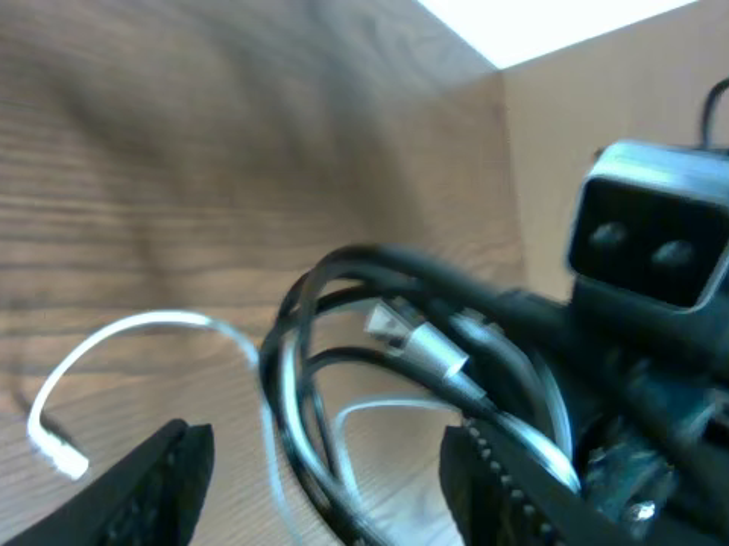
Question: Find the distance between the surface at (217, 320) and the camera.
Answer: 11.4 in

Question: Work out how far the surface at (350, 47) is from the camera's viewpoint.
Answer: 17.7 in

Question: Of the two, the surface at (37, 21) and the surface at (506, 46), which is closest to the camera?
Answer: the surface at (37, 21)

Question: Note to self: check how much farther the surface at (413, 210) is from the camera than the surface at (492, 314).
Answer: 15.2 in

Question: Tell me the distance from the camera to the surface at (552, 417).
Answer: 5.1 in

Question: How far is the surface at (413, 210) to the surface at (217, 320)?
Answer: 11.6 in

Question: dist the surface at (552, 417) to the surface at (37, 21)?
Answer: 10.3 in

